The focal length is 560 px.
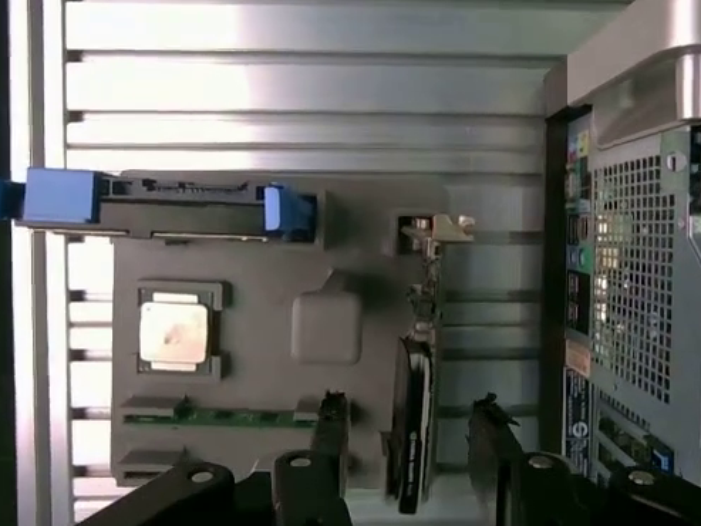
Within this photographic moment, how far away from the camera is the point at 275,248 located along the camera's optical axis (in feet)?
1.224

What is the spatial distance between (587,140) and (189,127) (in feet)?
0.832

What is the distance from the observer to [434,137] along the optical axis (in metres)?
0.371

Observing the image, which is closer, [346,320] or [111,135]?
[346,320]

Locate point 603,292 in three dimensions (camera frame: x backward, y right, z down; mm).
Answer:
(-302, 140, 16)

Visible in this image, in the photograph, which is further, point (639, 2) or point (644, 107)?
point (644, 107)

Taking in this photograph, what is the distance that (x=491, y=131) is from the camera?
369 mm

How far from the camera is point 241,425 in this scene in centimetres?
35.5

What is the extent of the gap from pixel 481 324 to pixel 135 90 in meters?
0.281

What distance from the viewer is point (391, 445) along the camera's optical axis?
35.4 cm

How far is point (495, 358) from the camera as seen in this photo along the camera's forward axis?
0.380 m

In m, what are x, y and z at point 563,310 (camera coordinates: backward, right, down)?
(-0.356, 0.139, 0.031)

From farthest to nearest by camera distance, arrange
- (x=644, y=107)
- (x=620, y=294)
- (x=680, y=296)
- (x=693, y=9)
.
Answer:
(x=620, y=294), (x=644, y=107), (x=680, y=296), (x=693, y=9)

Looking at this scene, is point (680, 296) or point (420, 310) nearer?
point (680, 296)

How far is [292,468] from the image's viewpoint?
0.102 metres

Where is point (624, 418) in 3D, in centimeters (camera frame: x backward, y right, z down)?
(-28.3, 14.2, 8.1)

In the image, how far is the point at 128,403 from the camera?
36.8 cm

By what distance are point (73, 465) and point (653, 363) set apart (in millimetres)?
371

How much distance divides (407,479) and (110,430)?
0.208m

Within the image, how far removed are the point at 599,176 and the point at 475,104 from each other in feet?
0.339

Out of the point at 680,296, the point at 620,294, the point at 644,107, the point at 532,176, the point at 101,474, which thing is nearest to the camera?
the point at 680,296

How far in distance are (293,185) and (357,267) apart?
0.069m

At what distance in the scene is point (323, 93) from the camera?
0.372 metres
